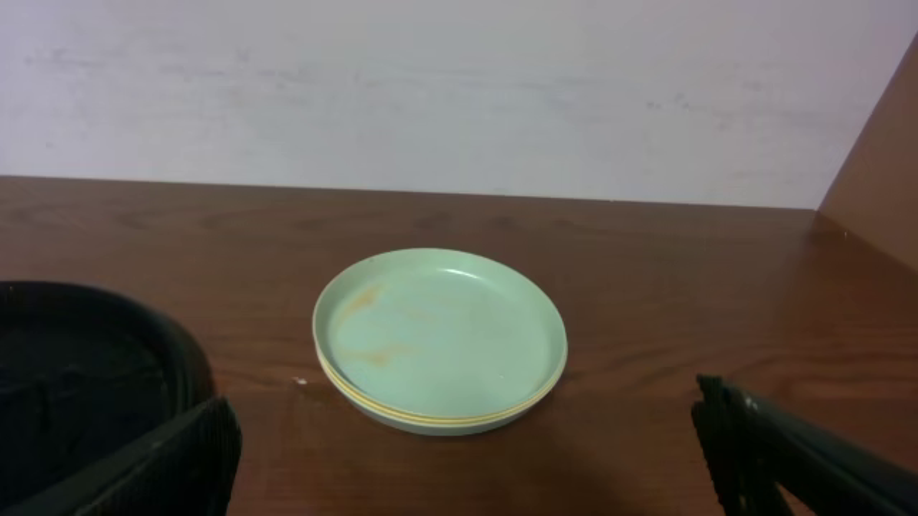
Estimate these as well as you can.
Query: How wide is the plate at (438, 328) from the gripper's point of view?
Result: Approx. 0.178 meters.
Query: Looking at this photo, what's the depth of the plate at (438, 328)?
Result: Approx. 0.360 meters.
